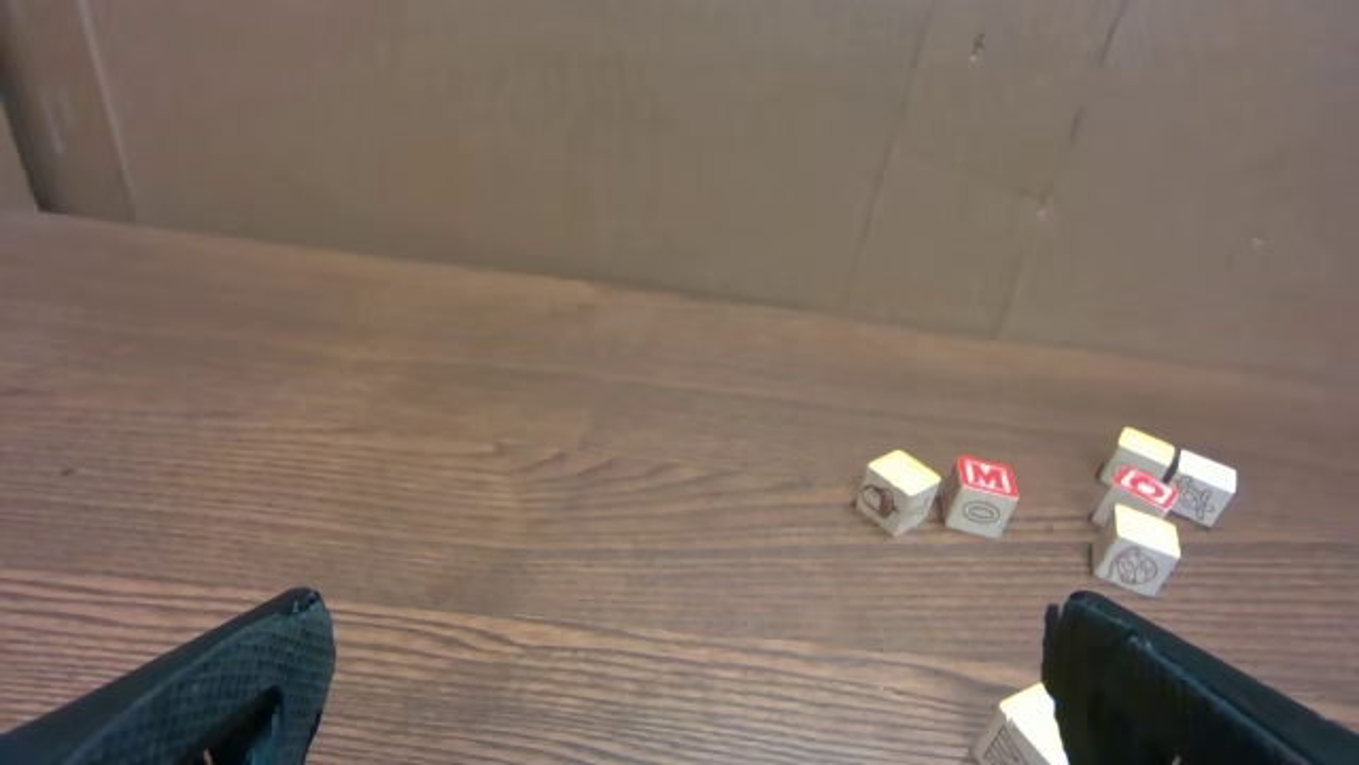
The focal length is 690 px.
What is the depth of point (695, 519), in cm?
36.6
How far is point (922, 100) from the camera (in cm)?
54.6
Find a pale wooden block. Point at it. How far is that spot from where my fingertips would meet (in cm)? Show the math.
Where the fingertips would meet: pixel (675, 628), depth ≈ 9.5 cm
Pale wooden block: pixel (899, 489), depth ≈ 36.3 cm
Forward = object depth − fingertip depth = 36.3 − 9.5 = 26.8 cm
Right of the fingertips ≈ 11.5 cm
Down from the fingertips ≈ 2.2 cm
Total distance = √(forward² + right² + down²) = √(26.8² + 11.5² + 2.2²) = 29.2 cm
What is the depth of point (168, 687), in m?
0.066
